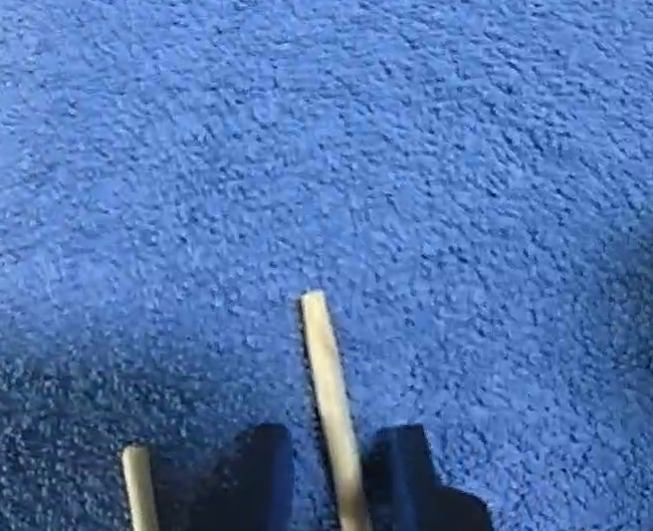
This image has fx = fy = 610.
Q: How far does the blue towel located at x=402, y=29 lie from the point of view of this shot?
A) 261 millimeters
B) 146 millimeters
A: B
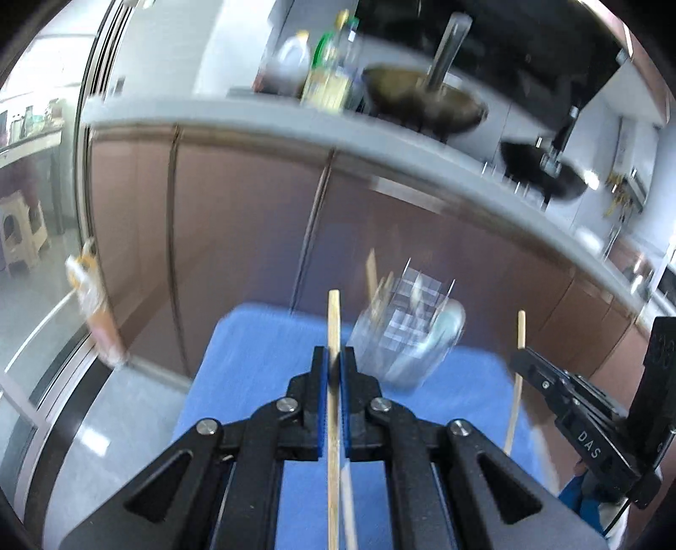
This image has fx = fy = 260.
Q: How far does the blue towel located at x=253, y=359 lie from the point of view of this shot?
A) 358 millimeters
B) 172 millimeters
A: A
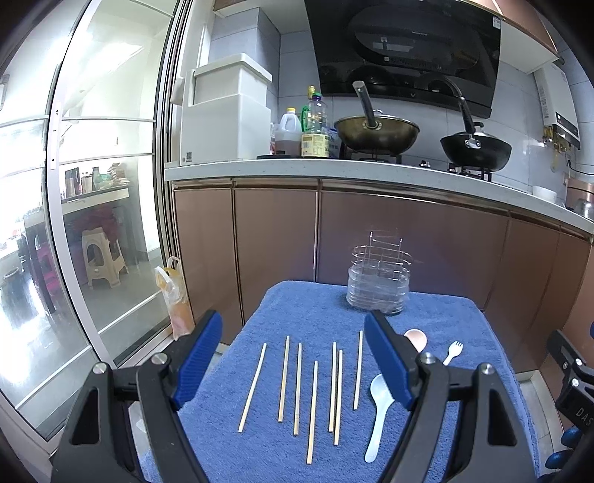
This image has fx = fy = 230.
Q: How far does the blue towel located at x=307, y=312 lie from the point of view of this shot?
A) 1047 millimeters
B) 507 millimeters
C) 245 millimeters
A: B
